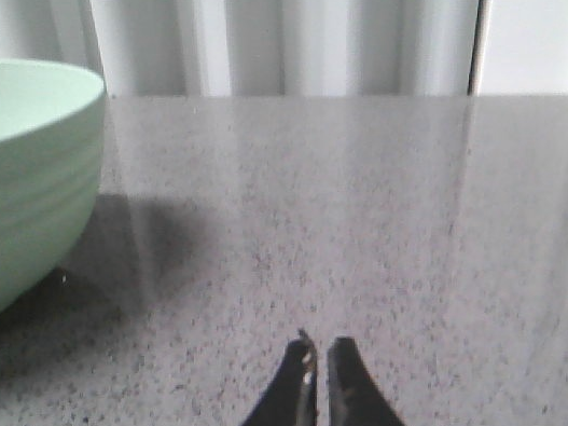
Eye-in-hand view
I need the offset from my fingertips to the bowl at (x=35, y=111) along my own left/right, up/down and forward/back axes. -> 161 mm to the left, 28 mm up and 219 mm forward from the fingertips.
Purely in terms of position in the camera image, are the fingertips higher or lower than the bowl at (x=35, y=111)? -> The fingertips are lower in the camera image.
